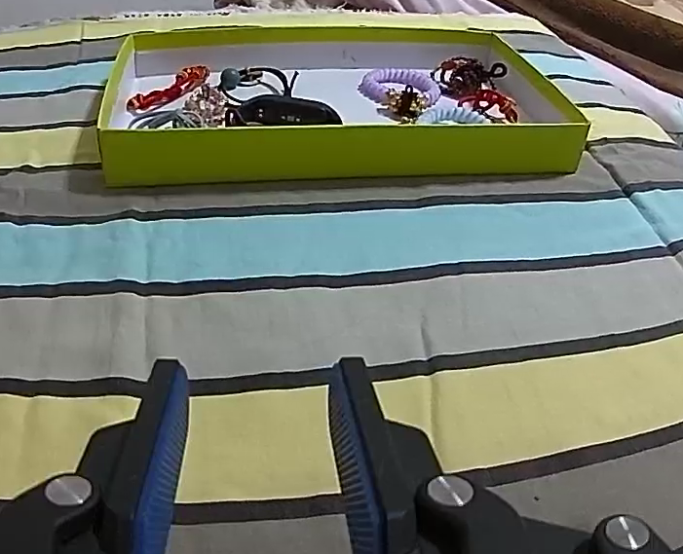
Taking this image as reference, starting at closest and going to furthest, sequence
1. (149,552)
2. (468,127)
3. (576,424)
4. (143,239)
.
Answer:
(149,552)
(576,424)
(143,239)
(468,127)

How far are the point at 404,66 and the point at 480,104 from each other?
0.273 ft

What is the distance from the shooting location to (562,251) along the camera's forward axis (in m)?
0.288

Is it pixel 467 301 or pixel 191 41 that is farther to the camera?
pixel 191 41

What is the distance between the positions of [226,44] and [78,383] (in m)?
0.281

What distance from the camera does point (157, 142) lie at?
278mm

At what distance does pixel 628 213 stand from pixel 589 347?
0.116m

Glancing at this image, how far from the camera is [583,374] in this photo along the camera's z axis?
23.1 cm

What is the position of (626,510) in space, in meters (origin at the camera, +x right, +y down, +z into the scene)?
(0.102, 0.083, 0.183)

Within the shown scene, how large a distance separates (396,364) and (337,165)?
0.123 m

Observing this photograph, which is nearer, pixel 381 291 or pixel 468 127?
pixel 381 291

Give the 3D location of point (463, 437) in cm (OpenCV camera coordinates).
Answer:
(4.4, 5.7, 20.5)

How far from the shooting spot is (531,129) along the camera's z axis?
0.314 meters

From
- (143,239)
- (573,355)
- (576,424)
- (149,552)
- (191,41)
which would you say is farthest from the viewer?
(191,41)

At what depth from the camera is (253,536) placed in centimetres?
17.0

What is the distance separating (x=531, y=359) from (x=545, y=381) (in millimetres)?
11

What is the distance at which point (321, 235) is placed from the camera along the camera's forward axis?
281mm

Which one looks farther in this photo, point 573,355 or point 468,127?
point 468,127

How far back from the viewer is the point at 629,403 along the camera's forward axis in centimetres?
22.1

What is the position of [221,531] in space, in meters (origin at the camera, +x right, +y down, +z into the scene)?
(-0.034, 0.079, 0.170)

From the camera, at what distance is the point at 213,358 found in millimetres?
221

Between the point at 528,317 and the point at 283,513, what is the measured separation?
0.136m

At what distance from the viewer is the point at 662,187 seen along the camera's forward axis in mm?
336
